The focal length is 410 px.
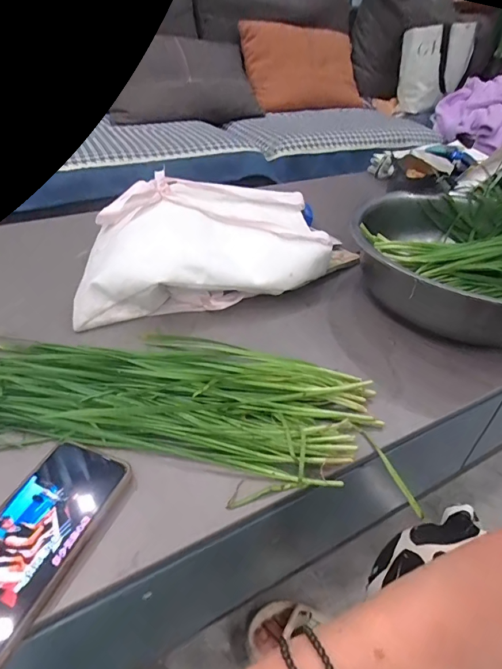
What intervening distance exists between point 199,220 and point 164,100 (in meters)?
1.068

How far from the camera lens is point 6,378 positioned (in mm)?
435

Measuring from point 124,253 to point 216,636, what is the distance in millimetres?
598

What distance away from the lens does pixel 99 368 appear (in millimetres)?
446

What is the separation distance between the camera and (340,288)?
0.603 metres

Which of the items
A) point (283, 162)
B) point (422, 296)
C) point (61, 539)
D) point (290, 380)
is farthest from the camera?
point (283, 162)

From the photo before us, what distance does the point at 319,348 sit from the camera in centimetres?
52.8

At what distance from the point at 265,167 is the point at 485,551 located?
116.9 cm

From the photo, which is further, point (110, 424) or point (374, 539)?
point (374, 539)

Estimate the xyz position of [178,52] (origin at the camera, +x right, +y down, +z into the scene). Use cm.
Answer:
(-24.2, -94.5, 136.4)

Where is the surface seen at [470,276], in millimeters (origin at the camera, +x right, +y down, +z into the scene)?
(305, -81, 565)

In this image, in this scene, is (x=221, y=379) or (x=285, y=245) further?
(x=285, y=245)

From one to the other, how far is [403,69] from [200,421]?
77.55 inches

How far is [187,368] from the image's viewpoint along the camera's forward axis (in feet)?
1.483

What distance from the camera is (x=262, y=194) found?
718 mm

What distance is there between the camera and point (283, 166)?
1.380m

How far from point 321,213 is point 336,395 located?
2.585 ft

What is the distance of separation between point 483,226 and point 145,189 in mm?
563

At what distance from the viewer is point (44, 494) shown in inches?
13.26

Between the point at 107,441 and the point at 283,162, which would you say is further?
the point at 283,162

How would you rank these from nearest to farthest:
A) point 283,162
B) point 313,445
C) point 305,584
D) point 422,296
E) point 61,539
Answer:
point 61,539
point 313,445
point 422,296
point 305,584
point 283,162

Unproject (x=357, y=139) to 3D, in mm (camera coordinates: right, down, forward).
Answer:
(372, -680, 1418)

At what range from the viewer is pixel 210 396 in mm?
419
